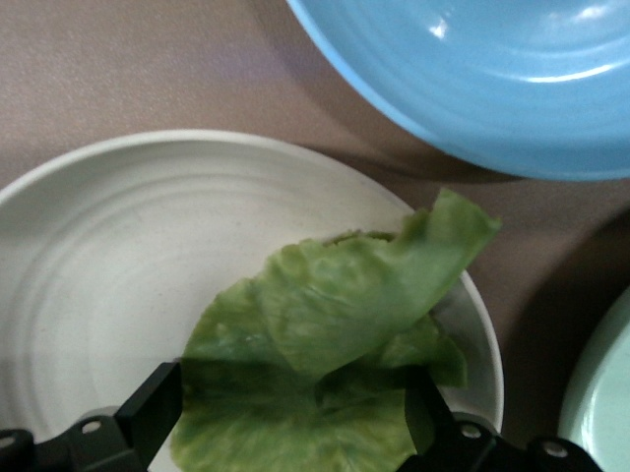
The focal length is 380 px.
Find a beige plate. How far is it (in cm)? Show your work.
Position in the image: (108, 275)
Endpoints: (96, 144), (201, 310)
Size in the image = √((201 - 96)² + (310 - 144)²) = 196 px
Real size ≈ 6.6 cm
Depth = focal length · real size / size in the image = 380 · 6.6 / 196 = 12.8 cm
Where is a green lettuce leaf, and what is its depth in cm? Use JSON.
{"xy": [325, 324], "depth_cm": 12.4}
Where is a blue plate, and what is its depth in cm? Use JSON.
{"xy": [492, 78], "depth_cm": 11.8}
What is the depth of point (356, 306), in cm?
12.0
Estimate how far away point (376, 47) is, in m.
0.108
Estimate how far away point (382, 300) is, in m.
0.117
